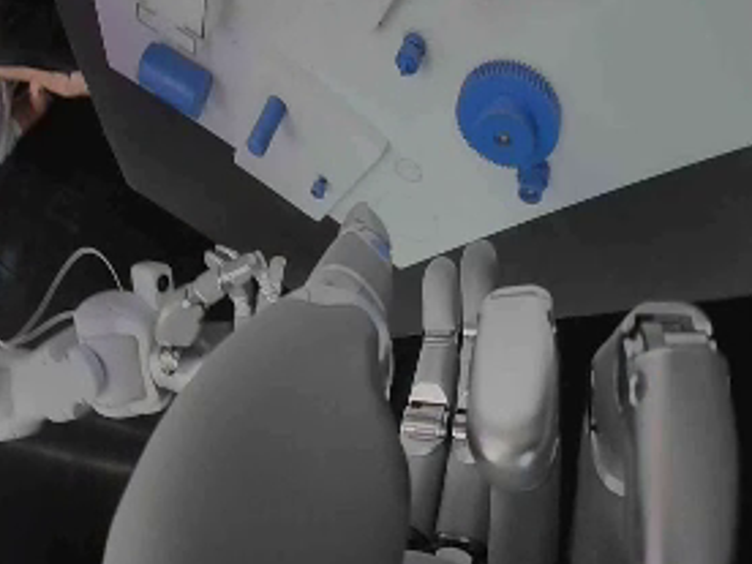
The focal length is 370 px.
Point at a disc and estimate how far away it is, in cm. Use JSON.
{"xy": [505, 118], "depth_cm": 17.5}
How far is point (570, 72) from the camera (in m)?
0.153
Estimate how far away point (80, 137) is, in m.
1.089
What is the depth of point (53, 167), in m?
1.075
